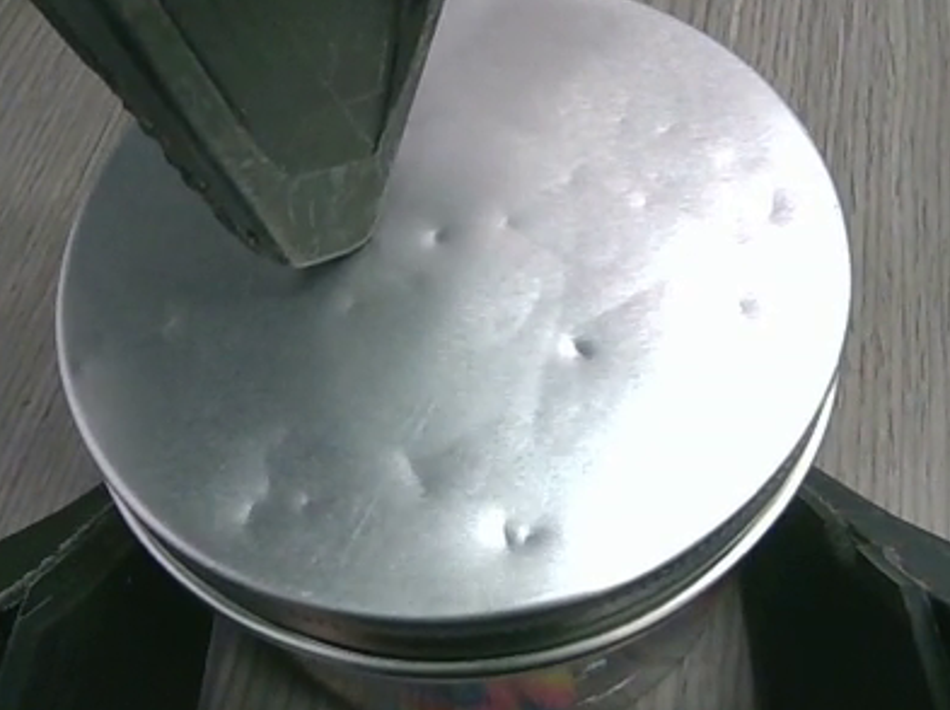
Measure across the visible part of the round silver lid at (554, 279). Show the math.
Physical size ≈ 7.7 cm
Opposite edges: (115, 489), (817, 154)
Size in the image = √((817 − 115)² + (489 − 154)²) = 778 px
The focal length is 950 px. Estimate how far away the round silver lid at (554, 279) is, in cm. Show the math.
Depth = focal length × physical size / size in the image = 950 × 7.7 / 778 = 9.4 cm
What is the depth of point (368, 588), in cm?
8.0
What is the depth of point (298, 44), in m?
0.071
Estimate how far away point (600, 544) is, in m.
0.081
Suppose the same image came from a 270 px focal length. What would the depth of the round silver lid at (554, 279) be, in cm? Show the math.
Depth = focal length × physical size / size in the image = 270 × 7.7 / 778 = 2.7 cm
